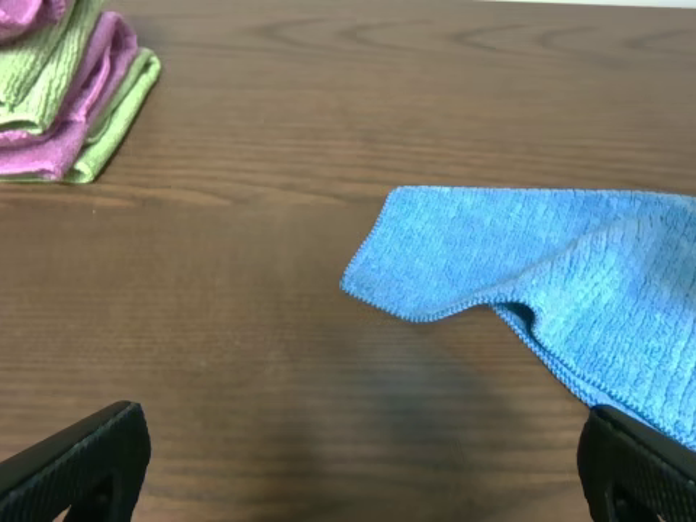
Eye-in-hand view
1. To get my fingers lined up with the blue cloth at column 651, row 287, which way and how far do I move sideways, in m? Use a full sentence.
Measured sideways from the fingers, the position of the blue cloth at column 651, row 287 is 0.166 m to the right.
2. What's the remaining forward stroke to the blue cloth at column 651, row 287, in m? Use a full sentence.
Counting only the direction the gripper points, the blue cloth at column 651, row 287 is ahead of the jaw tips by 0.161 m.
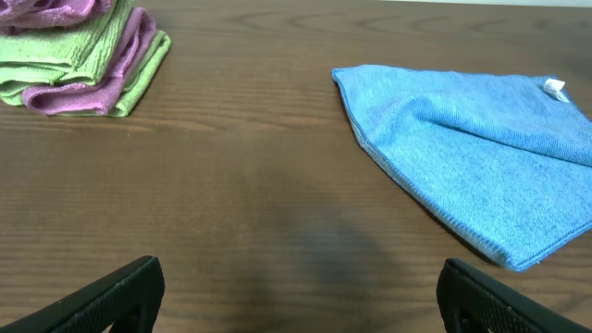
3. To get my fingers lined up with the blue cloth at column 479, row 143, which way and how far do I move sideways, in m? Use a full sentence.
Measured sideways from the fingers, the position of the blue cloth at column 479, row 143 is 0.185 m to the right.
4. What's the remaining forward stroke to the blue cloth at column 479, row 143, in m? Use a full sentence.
Counting only the direction the gripper points, the blue cloth at column 479, row 143 is ahead of the jaw tips by 0.214 m.
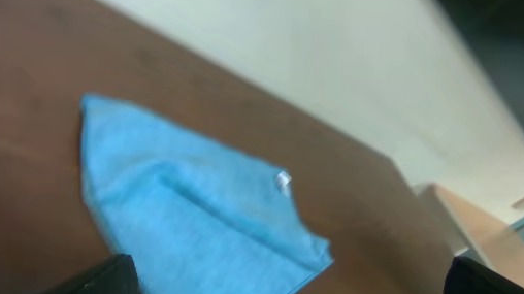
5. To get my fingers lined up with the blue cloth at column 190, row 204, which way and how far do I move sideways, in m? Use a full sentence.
Measured sideways from the fingers, the position of the blue cloth at column 190, row 204 is 0.101 m to the left.
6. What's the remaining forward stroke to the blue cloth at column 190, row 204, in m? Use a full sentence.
Counting only the direction the gripper points, the blue cloth at column 190, row 204 is ahead of the jaw tips by 0.218 m.
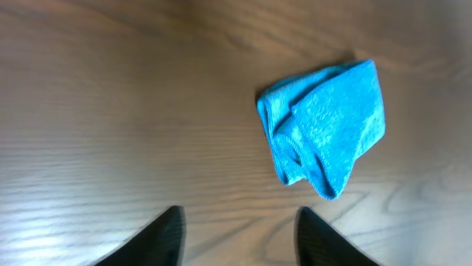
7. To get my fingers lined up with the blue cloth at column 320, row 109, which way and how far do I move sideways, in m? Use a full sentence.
Measured sideways from the fingers, the position of the blue cloth at column 320, row 109 is 0.085 m to the right.
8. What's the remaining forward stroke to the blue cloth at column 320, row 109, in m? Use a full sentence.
Counting only the direction the gripper points, the blue cloth at column 320, row 109 is ahead of the jaw tips by 0.159 m.
